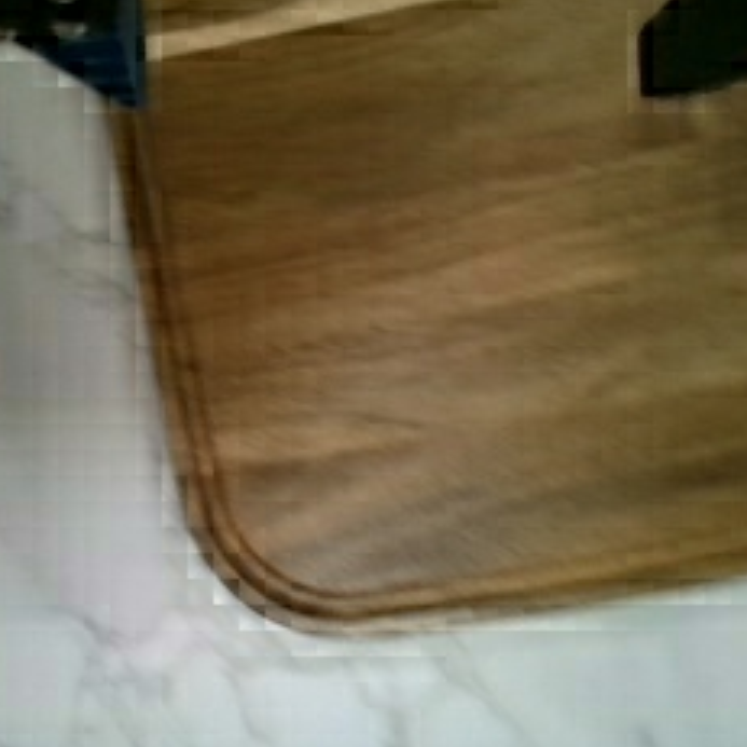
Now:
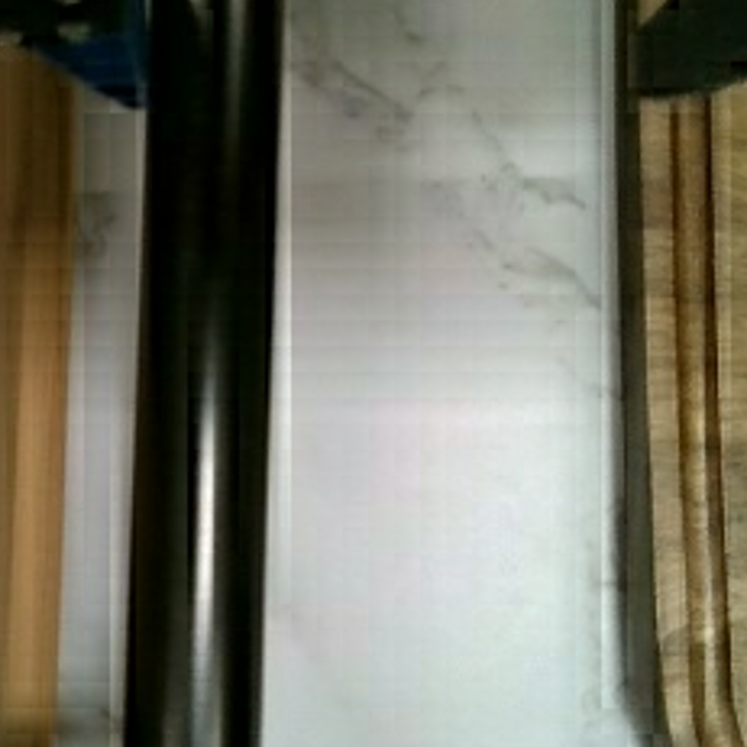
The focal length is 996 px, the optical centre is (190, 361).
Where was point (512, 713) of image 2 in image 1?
[120, 547]
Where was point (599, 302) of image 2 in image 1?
[133, 297]
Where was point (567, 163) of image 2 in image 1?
[102, 220]
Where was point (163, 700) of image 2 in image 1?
out of view
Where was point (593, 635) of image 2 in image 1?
[159, 490]
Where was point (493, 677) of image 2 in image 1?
[106, 528]
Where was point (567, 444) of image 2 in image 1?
[127, 382]
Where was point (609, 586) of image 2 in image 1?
[164, 460]
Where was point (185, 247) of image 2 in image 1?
out of view
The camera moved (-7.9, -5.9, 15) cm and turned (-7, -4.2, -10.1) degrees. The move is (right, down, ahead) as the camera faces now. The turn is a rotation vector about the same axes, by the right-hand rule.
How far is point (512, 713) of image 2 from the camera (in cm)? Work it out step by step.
Same point in image 1: (120, 547)
Lens distortion: small
Corrected for the turn = (120, 547) rotated by (7, 4.2, 10.1) degrees = (173, 415)
Disparity in x = 173 - 512 = -339 px
Pixels from centre = 173 - 190 = -17 px
Depth = (focal length * move right - pixels from centre * move ahead) / disparity = (996 * (-7.9) - (-17) * 15) / (-339) = (-7868.4 - (-255)) / (-339) = -7613.4 / (-339) = 22.5 cm
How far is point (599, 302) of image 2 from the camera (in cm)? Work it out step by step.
Same point in image 1: (133, 297)
Lens distortion: small
Corrected for the turn = (133, 297) rotated by (7, 4.2, 10.1) degrees = (229, 171)
Disparity in x = 229 - 599 = -370 px
Pixels from centre = 229 - 190 = 39 px
Depth = (focal length * move right - pixels from centre * move ahead) / disparity = (996 * (-7.9) - 39 * 15) / (-370) = (-7868.4 - 585) / (-370) = -8453.4 / (-370) = 22.8 cm
